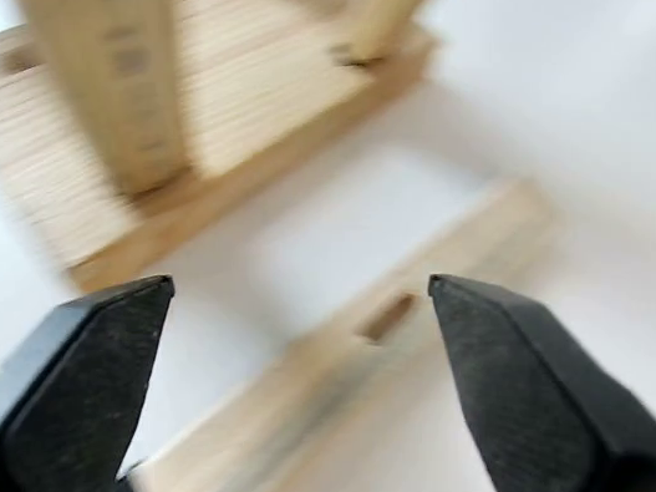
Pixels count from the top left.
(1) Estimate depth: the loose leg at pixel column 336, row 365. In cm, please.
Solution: 13 centimetres.
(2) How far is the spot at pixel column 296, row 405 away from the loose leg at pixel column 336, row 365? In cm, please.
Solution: 2 centimetres.
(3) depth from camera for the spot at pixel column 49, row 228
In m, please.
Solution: 0.14 metres.
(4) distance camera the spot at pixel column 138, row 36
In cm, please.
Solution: 10 centimetres.
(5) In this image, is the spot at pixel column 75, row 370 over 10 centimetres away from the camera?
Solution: Nope.
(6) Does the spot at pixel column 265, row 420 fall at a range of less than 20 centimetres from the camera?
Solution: Yep.
